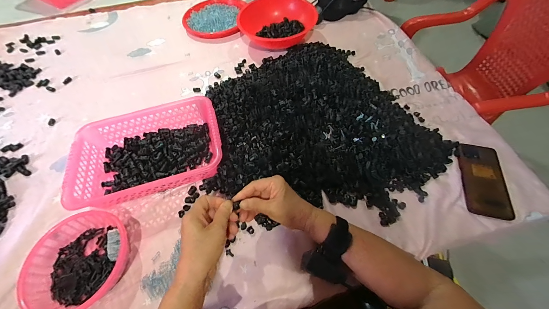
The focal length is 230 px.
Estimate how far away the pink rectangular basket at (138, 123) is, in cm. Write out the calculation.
Edge pixels: (64, 175), (220, 135)
Actual span across the view: about 36.6 cm
Span in the image = sqrt((220 - 64)^2 + (175 - 135)^2) = 161 px
Distance = focal length * actual span / span in the image = 230 * 36.6 / 161 = 52.3 cm
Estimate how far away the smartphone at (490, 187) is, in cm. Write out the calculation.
Edge pixels: (471, 144), (492, 218)
Actual span across the view: about 15.6 cm
Span in the image = sqrt((492 - 471)^2 + (218 - 144)^2) = 77 px
Distance = focal length * actual span / span in the image = 230 * 15.6 / 77 = 46.6 cm
